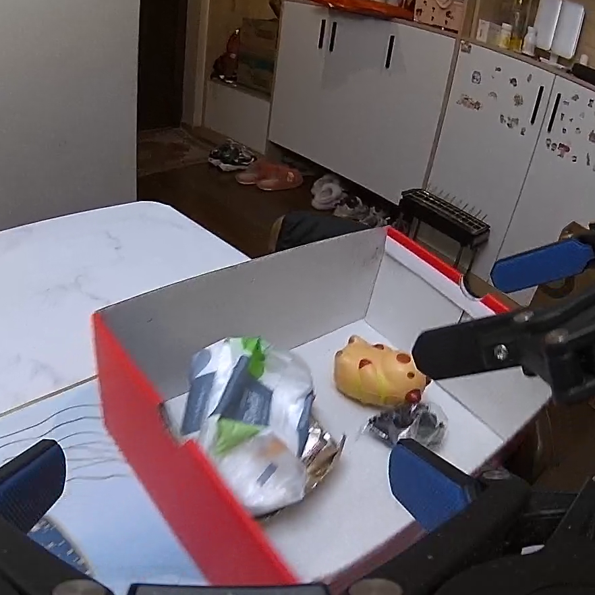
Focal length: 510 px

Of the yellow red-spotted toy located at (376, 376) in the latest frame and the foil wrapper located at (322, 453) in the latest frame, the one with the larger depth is the yellow red-spotted toy.
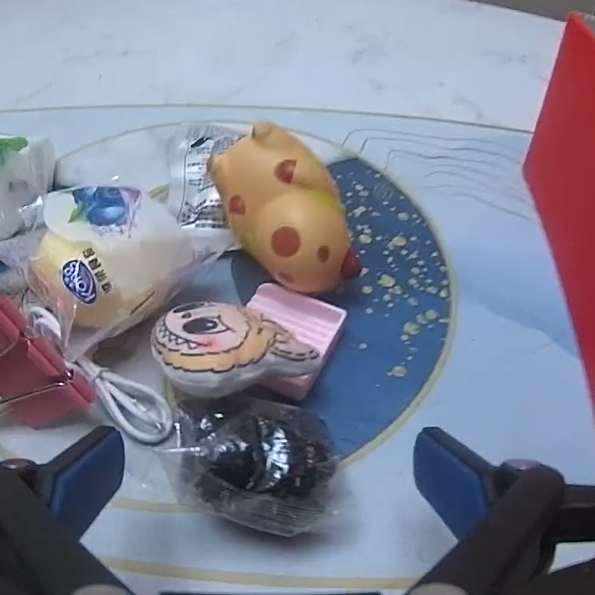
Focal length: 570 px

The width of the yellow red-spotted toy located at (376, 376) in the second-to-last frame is 2.0 inches.
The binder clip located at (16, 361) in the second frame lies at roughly 7.3 inches from the camera.
